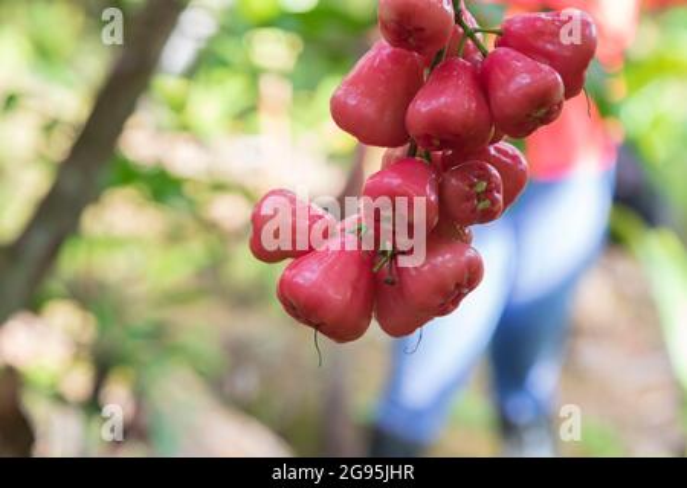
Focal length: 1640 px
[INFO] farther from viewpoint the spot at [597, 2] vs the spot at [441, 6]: spot at [597, 2]
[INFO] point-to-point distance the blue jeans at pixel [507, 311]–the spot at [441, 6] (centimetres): 222
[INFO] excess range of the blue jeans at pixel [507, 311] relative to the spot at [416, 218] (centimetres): 210
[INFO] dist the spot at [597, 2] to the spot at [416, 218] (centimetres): 172
